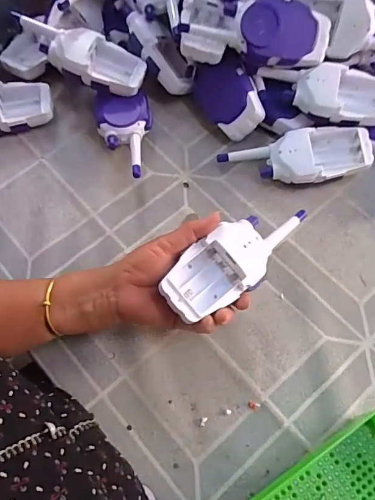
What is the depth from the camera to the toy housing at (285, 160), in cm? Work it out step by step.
Edge pixels: (217, 162), (368, 132)
True span across the line of sight ≈ 17.8 cm
Apparent span = sqrt((368 - 217)^2 + (162 - 132)^2) = 154 px
Focal length ≈ 400 px
Distance = focal length * true span / apparent span = 400 * 17.8 / 154 = 46.2 cm
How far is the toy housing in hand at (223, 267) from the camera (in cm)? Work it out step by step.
Edge pixels: (172, 310), (303, 209)
True span across the line of sight ≈ 15.2 cm
Apparent span = sqrt((303 - 172)^2 + (310 - 209)^2) = 165 px
Distance = focal length * true span / apparent span = 400 * 15.2 / 165 = 36.8 cm
